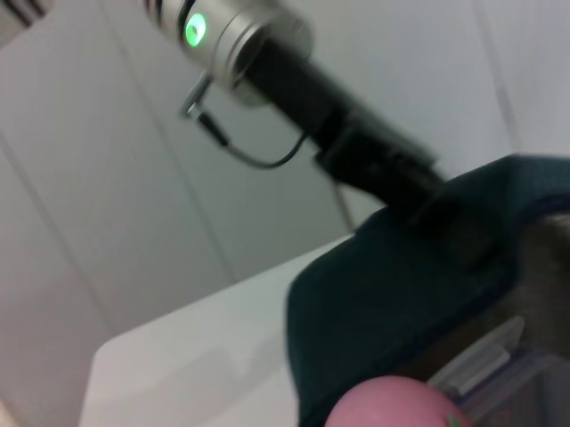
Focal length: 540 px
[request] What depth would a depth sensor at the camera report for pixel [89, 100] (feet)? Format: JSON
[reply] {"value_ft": 4.6}
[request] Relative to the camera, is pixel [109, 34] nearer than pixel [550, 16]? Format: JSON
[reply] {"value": false}
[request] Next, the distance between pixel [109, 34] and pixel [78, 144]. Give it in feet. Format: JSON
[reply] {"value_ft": 1.0}
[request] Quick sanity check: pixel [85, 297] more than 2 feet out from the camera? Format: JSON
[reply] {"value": true}
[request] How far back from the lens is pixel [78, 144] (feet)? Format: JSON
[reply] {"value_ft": 4.6}
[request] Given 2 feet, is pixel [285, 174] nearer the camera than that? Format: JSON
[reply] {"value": false}
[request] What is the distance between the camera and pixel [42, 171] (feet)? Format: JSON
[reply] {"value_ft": 4.7}
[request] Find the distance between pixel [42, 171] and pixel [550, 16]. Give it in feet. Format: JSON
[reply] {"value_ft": 4.2}
